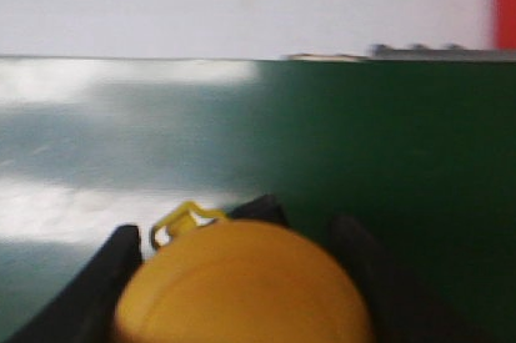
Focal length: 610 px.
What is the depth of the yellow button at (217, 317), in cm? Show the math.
Real size ≈ 3.6 cm
Opposite edges: (115, 317), (367, 317)
Size in pixels = 367 - 115 = 252 px
Depth = focal length · real size / size in pixels = 610 · 3.6 / 252 = 8.7 cm
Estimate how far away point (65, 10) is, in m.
0.325
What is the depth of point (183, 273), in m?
0.088
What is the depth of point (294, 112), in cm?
23.7
